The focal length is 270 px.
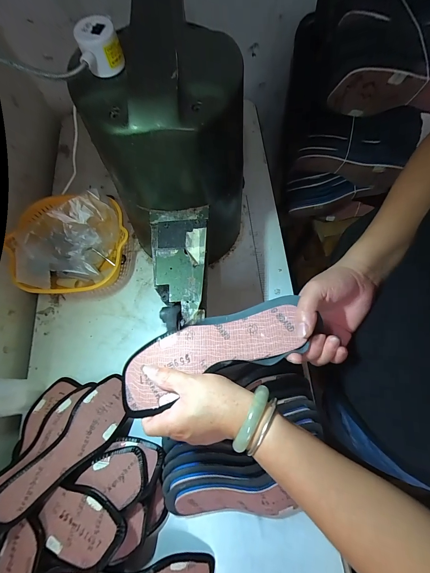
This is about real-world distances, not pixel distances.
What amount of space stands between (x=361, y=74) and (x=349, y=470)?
0.535 meters

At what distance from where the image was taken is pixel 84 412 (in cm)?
42.6

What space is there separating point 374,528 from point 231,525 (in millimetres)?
298

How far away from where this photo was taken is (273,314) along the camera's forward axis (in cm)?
30.9

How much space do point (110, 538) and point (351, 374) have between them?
1.329ft

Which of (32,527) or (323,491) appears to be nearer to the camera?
(323,491)

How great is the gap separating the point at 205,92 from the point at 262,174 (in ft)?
1.241

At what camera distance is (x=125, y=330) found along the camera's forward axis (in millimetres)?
519

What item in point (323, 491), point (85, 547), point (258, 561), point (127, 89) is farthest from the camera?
point (258, 561)

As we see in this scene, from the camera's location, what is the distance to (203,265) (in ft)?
1.195

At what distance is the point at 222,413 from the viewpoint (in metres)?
0.262

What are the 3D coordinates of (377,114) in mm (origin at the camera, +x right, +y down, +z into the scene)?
(296, -312, 480)

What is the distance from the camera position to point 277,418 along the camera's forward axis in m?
0.258

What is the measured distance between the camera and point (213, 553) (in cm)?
39.8

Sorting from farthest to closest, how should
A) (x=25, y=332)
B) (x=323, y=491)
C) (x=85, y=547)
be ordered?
(x=25, y=332) > (x=85, y=547) > (x=323, y=491)

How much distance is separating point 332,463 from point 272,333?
131mm

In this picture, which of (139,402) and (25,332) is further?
(25,332)

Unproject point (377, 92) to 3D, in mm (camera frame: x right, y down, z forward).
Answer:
(267, -317, 434)

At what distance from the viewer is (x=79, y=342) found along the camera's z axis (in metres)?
0.516

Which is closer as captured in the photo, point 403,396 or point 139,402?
point 139,402

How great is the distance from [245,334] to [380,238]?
0.634 feet

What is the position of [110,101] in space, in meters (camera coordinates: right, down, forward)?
(-0.109, -0.192, 0.281)

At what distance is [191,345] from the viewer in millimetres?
313
